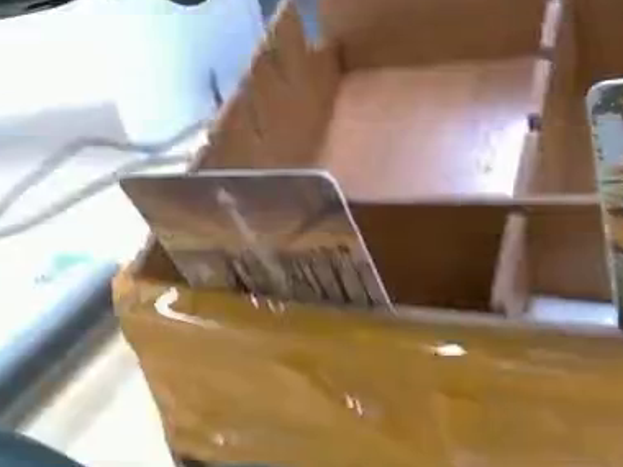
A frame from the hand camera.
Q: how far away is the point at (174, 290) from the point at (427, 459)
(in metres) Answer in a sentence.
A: It comes to 0.065 m.
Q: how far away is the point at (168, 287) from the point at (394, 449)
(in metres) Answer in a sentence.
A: It comes to 0.061 m.
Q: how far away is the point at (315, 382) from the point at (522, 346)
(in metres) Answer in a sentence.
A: It comes to 0.046 m.
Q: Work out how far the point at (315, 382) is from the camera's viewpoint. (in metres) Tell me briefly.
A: Somewhere near 0.150 m.
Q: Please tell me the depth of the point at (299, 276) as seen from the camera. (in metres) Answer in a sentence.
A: The point at (299, 276) sits about 0.142 m away.
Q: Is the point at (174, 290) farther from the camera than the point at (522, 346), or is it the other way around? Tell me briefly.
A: The point at (174, 290), by depth.
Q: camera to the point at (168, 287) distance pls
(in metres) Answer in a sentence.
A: The depth is 0.164 m.
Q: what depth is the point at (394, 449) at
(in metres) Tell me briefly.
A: Approximately 0.151 m.
